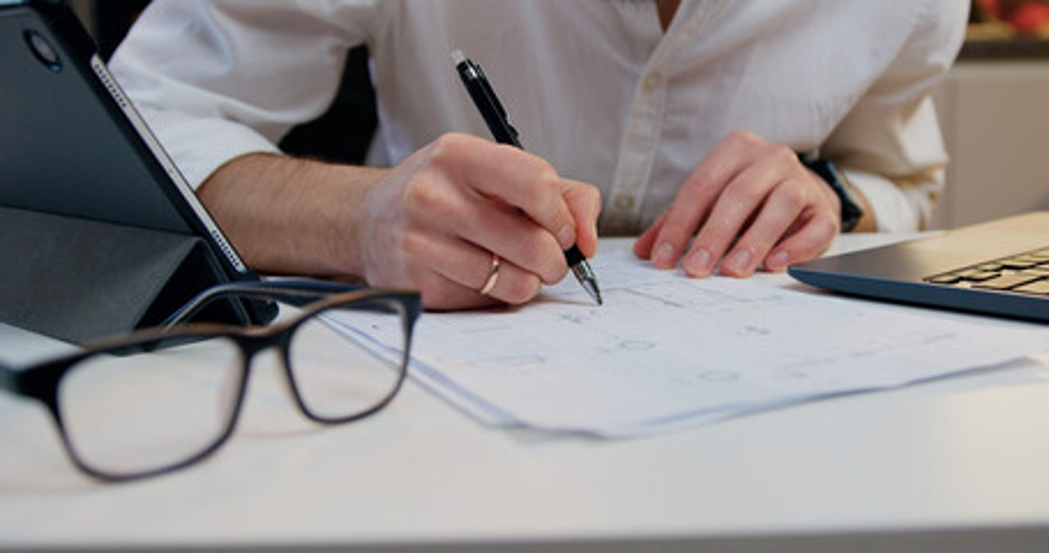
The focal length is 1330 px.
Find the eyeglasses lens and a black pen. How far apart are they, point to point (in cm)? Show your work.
Eyeglasses lens: pixel (151, 404), depth ≈ 40.5 cm
Black pen: pixel (512, 139), depth ≈ 53.5 cm
Difference in the image plane ≈ 14.5 cm
Depth difference = 53.5 - 40.5 = 13.0 cm
Straight-line distance = √(difference in the image plane² + depth difference²) = √(14.5² + 13.0²) = 19.5 cm
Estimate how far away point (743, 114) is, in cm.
76.6
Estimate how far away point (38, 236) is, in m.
0.504
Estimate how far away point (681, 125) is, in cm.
76.7
